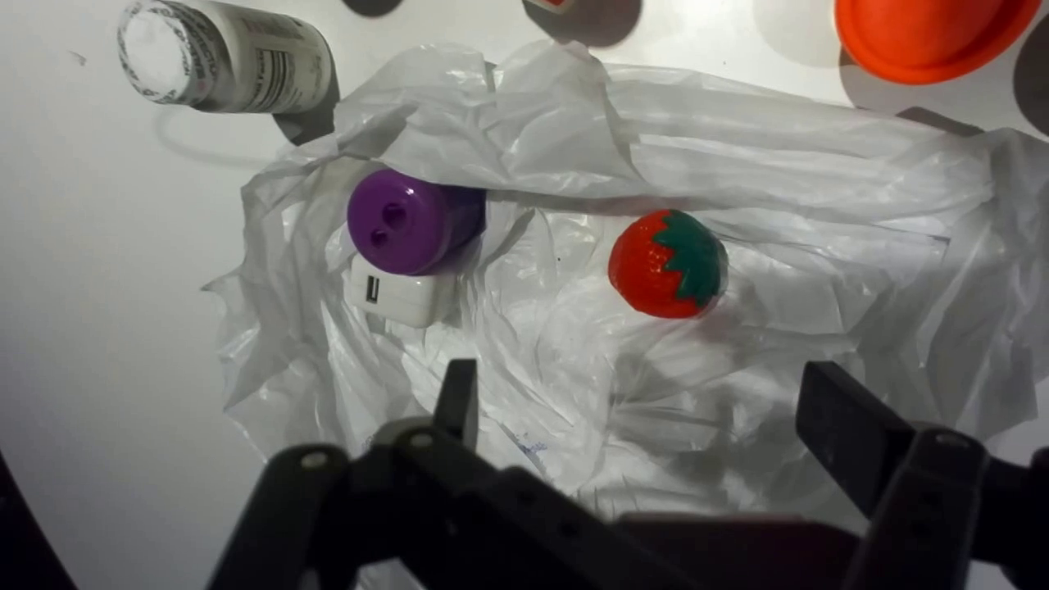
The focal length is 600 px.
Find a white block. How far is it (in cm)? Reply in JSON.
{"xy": [401, 299], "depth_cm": 28.0}
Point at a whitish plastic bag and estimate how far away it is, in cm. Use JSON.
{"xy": [542, 131], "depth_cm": 22.1}
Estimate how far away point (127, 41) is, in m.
0.243
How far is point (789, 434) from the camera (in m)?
0.266
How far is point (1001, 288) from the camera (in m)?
0.194
